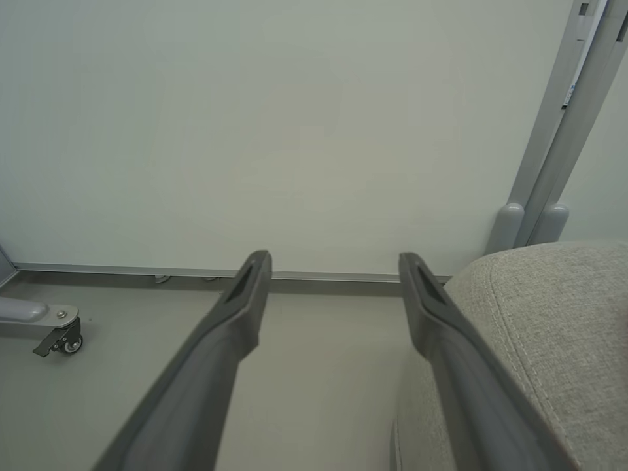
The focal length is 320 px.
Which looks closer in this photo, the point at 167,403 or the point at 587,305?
the point at 167,403

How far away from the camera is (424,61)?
387 millimetres

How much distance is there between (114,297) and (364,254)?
52.6 centimetres

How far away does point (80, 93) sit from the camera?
1.451 feet

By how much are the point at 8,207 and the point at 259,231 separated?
1.493 ft

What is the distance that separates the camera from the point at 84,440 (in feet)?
1.475

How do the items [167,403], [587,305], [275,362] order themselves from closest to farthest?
[167,403], [587,305], [275,362]

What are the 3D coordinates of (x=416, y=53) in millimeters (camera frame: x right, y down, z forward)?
(125, -223, 382)

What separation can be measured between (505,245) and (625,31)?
313 mm

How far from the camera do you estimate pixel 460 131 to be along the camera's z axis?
1.415 ft

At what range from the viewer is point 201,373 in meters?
0.070

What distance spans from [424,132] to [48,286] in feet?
2.702

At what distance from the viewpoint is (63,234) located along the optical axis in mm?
595

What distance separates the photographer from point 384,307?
62.3 centimetres

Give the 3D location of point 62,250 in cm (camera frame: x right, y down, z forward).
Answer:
(-48.3, 2.8, 61.8)

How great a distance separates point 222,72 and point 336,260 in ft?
1.126

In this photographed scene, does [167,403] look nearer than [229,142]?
Yes

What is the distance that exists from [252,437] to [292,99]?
46.6cm

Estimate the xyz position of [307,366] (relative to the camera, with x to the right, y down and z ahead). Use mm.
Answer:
(-9, 215, 528)

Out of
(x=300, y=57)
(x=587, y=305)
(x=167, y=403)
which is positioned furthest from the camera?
(x=300, y=57)

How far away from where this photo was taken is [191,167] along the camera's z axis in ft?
1.628

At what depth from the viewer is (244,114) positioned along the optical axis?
0.443 m

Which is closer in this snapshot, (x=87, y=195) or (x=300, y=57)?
(x=300, y=57)
